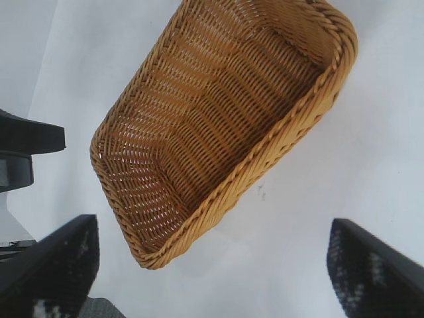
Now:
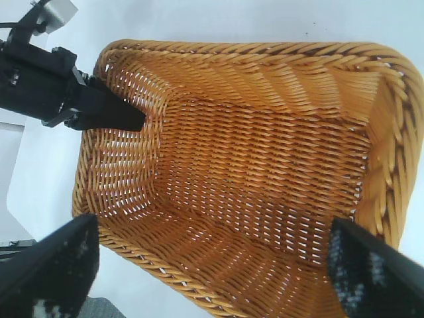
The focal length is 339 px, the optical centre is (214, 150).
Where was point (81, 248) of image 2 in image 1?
on the gripper
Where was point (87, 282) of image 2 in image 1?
on the gripper
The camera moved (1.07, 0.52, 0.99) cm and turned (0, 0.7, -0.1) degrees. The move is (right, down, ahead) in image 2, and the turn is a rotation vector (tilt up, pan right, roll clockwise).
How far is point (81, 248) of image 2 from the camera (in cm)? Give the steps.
In image 1: it moves with the camera, so can't triangulate
Depth by eye: about 10.6 cm
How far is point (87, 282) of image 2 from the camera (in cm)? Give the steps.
In image 1: it moves with the camera, so can't triangulate
Depth by eye: about 11.2 cm
